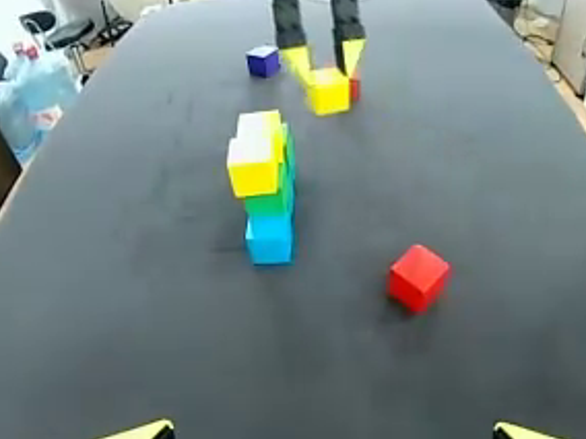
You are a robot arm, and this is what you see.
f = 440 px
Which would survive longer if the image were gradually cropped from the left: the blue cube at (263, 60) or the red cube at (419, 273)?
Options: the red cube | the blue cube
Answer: the red cube
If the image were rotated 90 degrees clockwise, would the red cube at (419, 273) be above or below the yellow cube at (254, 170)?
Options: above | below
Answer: below
